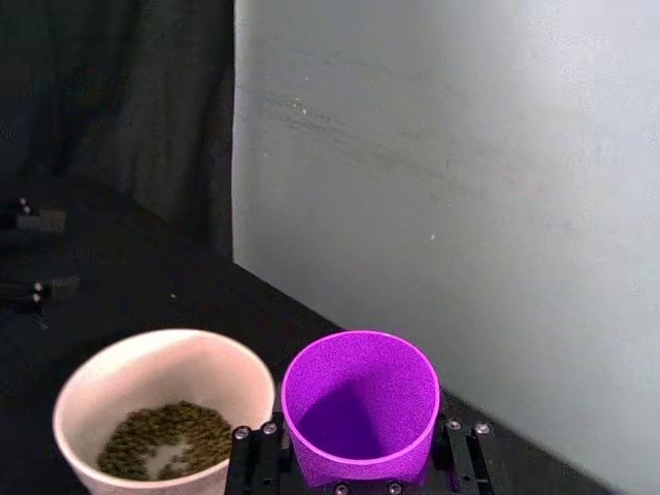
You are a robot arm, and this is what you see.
Relative to the cup at (360, 405), the spot at pixel (311, 299) is further back by 76 centimeters.
Relative to the spot at pixel (111, 413), the spot at pixel (122, 253) is further back by 26 centimeters.
Relative to the cream-white bowl at (94, 372), the spot at pixel (371, 40) is further back by 41 centimeters.
Relative to the spot at pixel (637, 383), the spot at pixel (217, 140) is further back by 23 centimeters.
